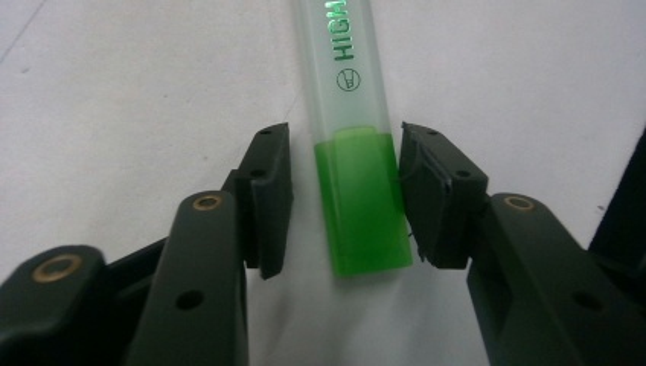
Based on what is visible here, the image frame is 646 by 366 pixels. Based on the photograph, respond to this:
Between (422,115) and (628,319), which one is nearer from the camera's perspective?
(628,319)

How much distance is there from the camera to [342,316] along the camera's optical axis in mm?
106

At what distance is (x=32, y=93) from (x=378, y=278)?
13.0cm

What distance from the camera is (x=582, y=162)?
0.378ft

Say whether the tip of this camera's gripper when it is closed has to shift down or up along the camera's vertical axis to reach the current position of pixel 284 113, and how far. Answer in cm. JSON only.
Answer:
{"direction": "up", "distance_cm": 1.9}

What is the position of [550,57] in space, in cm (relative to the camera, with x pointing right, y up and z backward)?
(8.2, 4.6, -11.9)

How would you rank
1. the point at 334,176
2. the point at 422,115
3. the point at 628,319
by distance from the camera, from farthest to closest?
the point at 422,115 > the point at 334,176 > the point at 628,319

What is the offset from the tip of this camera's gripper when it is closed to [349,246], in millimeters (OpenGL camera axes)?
(3, -22, 16)

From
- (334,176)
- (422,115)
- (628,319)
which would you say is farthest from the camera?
(422,115)

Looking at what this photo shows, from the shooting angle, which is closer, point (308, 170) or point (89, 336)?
point (89, 336)

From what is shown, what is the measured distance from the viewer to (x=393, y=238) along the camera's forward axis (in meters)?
0.092

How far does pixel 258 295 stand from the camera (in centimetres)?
10.6

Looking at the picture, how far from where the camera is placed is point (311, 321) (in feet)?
0.347

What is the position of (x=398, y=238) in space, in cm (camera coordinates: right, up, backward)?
(2.1, -1.5, -9.2)

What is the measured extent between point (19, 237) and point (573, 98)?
19.3cm

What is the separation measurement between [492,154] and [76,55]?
0.479 ft

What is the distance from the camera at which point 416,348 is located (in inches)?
4.17

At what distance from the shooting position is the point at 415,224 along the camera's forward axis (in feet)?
0.290

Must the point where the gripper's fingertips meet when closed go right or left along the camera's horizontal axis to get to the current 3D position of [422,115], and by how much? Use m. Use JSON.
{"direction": "right", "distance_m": 0.030}

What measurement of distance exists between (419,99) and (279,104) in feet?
0.159

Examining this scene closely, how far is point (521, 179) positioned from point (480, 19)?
2.33 inches

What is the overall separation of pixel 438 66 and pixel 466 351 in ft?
0.316

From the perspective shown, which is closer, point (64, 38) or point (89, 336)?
point (89, 336)

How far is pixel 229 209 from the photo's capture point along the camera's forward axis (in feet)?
0.235

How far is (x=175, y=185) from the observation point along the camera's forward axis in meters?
0.108

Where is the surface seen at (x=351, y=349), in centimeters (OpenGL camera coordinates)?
(0.9, -5.3, -10.5)

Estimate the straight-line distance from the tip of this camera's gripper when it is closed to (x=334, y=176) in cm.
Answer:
1.5
